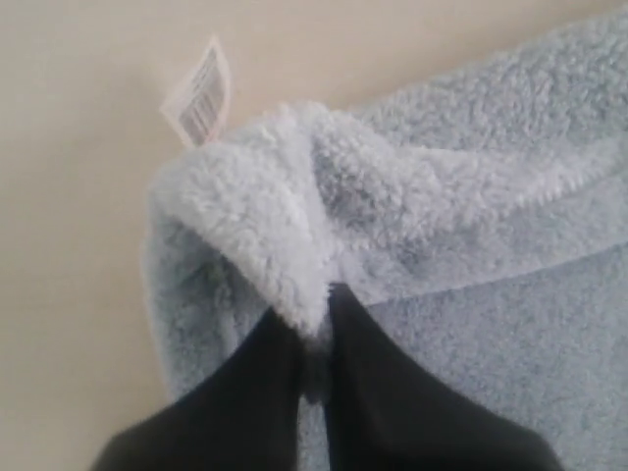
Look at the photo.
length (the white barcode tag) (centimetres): 3
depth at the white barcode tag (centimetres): 15
